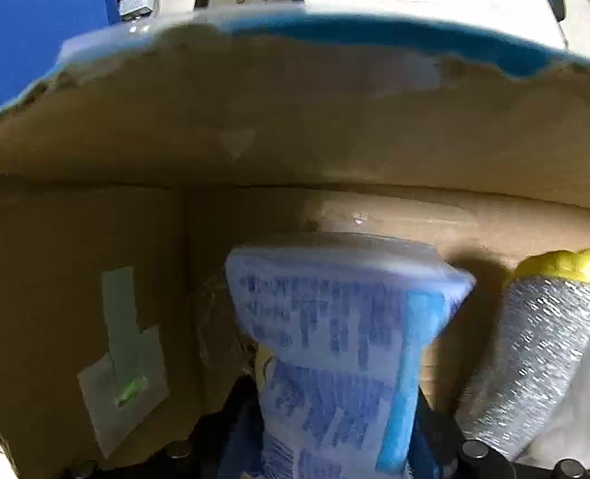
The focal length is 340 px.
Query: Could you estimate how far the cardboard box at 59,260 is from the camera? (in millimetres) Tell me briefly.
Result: I'd say 74 mm.
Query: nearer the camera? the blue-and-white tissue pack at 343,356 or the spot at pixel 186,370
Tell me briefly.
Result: The blue-and-white tissue pack at 343,356, I think.
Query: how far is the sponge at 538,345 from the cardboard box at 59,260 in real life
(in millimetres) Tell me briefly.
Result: Around 140 mm.
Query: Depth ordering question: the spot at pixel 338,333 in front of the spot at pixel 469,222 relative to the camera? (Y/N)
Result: Y
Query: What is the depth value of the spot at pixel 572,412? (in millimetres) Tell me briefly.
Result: About 97 mm.
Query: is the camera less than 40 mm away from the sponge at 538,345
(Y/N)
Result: N
